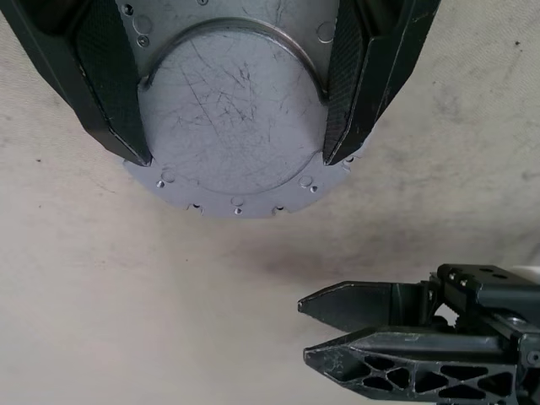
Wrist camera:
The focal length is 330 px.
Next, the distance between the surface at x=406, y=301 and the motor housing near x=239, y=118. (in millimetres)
126 millimeters
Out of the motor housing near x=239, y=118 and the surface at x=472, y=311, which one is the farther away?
the surface at x=472, y=311
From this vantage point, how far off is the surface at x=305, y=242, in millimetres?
176 millimeters
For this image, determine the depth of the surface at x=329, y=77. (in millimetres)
93 millimeters
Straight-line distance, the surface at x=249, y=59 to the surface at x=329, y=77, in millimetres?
23 millimeters
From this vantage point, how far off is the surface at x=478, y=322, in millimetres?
122 millimeters
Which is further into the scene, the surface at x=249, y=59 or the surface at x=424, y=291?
the surface at x=424, y=291
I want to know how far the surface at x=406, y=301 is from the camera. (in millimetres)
167 millimeters
